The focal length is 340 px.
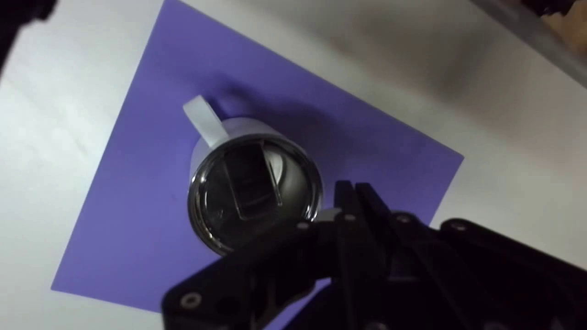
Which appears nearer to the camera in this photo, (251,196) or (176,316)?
(176,316)

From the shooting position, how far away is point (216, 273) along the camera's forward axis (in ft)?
0.311

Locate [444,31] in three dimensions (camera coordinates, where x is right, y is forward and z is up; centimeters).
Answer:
(14.2, 32.1, 12.9)

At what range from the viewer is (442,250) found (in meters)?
0.100

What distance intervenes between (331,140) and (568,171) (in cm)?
32.0

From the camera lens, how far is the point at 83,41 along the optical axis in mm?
247

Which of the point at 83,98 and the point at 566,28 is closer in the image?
the point at 83,98

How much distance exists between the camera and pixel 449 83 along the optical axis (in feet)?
1.106

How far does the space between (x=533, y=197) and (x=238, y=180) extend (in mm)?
386

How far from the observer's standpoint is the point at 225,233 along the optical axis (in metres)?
0.203

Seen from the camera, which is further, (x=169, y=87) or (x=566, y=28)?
(x=566, y=28)

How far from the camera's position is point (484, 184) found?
0.384m

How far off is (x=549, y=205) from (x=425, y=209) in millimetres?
183

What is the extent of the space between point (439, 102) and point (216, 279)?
0.313 m

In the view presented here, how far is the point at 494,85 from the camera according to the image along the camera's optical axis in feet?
1.158

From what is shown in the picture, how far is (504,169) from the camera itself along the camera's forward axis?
387 millimetres

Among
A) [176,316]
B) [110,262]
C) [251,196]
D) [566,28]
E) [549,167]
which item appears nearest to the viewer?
[176,316]

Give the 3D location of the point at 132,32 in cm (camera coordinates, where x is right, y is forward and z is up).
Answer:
(-12.3, 25.4, 10.1)

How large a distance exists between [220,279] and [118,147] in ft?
0.729

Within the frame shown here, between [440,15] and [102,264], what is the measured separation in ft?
1.246

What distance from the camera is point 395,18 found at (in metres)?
0.304

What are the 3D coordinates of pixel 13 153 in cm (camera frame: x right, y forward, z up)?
(-21.3, 25.5, 1.0)

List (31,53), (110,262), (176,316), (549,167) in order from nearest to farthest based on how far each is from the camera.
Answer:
(176,316) < (31,53) < (110,262) < (549,167)
